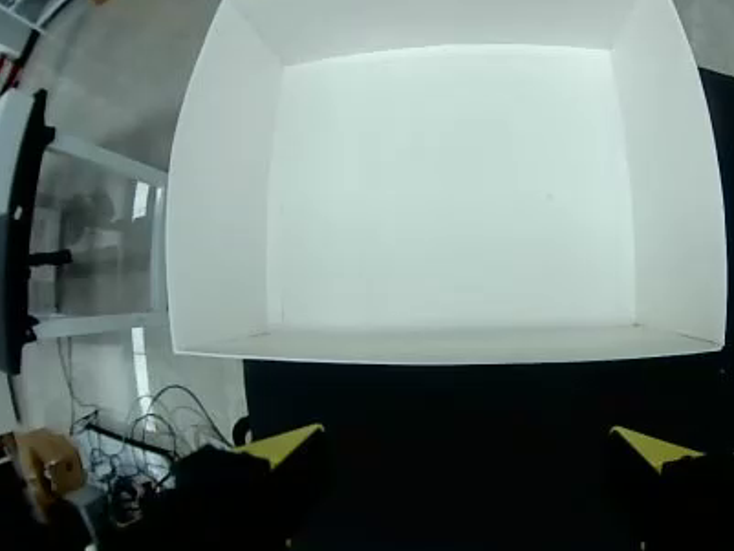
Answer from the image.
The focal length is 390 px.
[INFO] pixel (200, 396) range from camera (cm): 132.8
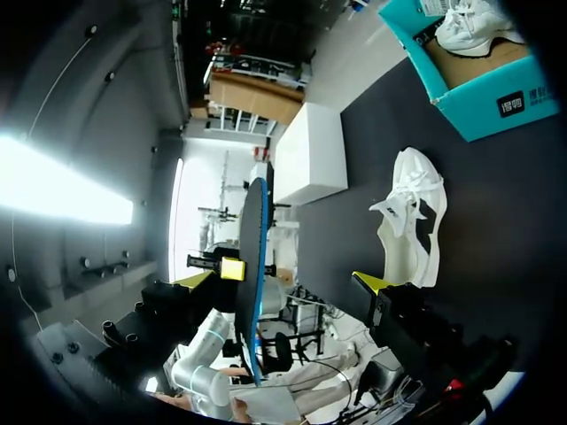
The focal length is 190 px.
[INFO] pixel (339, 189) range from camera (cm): 59.0
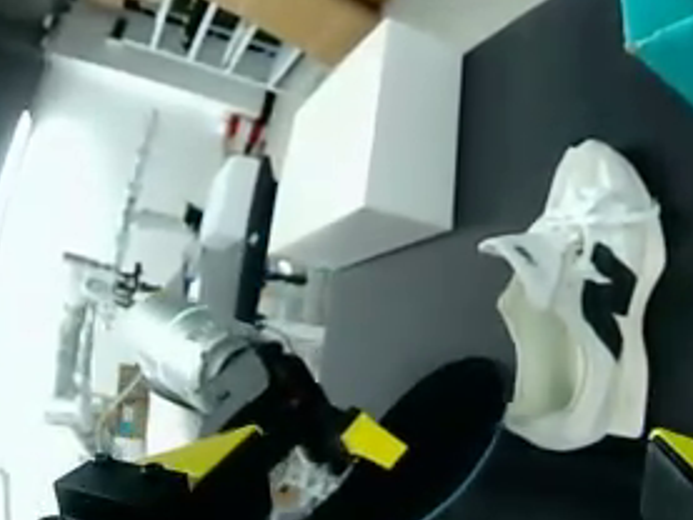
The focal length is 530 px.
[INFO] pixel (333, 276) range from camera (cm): 105.5
